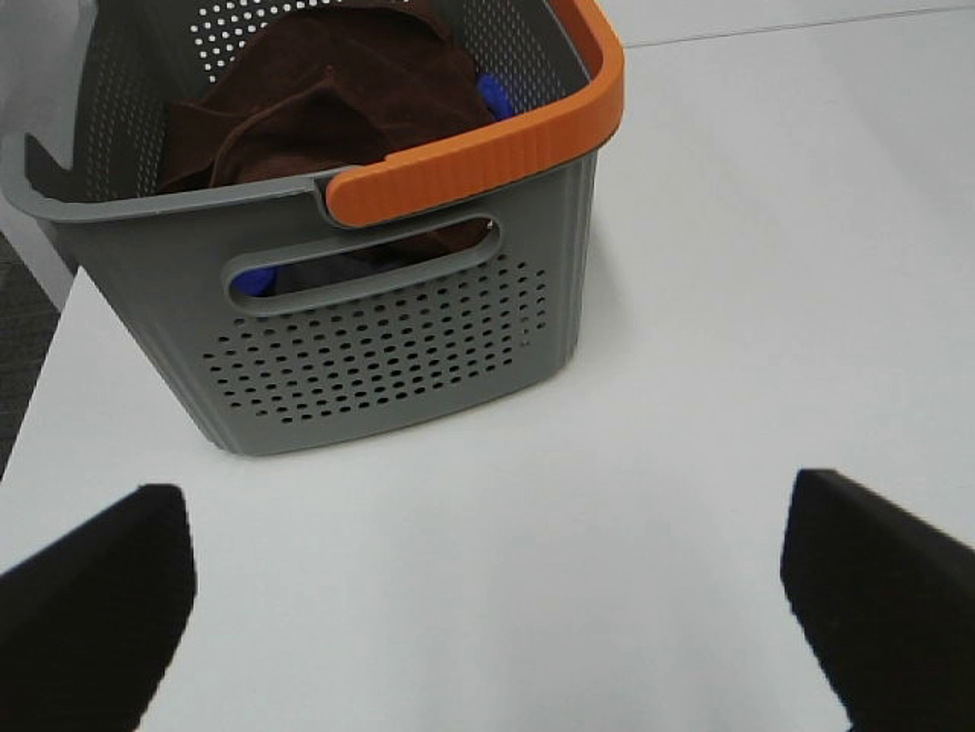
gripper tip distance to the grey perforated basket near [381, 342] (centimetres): 25.7
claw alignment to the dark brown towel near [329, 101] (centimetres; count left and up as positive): [+8.9, +4.1]
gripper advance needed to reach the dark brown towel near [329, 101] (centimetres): 38.2
